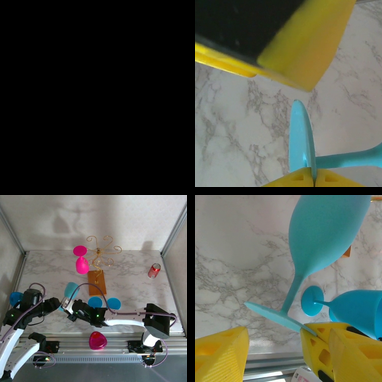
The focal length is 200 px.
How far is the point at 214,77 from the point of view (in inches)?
13.76

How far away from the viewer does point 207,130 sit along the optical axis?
0.941ft

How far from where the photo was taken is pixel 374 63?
0.38 metres

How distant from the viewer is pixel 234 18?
0.103 feet

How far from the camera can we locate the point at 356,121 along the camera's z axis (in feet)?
0.98

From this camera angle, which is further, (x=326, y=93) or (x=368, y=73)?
(x=368, y=73)

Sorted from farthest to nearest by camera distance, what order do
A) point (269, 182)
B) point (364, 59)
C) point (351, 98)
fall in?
point (364, 59), point (351, 98), point (269, 182)

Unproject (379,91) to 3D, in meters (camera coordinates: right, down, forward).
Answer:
(0.160, -0.004, 0.337)

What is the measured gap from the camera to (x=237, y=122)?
29.6cm

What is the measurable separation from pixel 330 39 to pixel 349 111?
0.915ft

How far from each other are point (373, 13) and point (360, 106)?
12.09 inches

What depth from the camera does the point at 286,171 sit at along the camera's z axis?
25.2 cm

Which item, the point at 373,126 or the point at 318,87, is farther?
the point at 318,87

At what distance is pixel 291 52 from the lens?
36 mm

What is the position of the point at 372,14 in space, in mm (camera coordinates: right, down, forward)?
(213, -202, 496)

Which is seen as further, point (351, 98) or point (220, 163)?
point (351, 98)

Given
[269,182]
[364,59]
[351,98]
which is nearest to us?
[269,182]

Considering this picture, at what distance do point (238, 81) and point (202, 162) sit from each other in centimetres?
13.8

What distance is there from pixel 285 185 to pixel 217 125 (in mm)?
240

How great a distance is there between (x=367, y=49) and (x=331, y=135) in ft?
0.74

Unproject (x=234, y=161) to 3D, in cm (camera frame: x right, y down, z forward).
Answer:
(-6.8, 8.7, 26.0)

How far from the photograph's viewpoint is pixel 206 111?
1.007 feet

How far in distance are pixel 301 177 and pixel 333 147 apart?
0.668 feet
